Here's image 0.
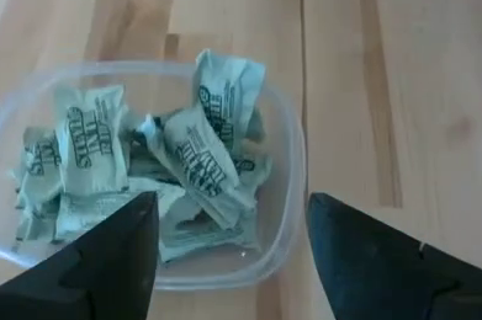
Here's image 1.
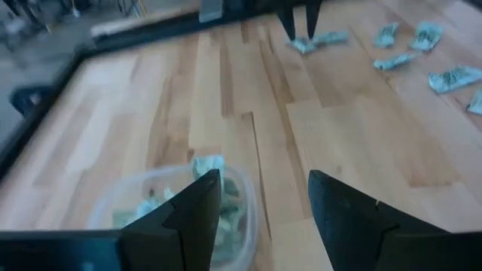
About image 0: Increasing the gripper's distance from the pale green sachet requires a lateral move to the right.
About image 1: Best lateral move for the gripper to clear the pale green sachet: left.
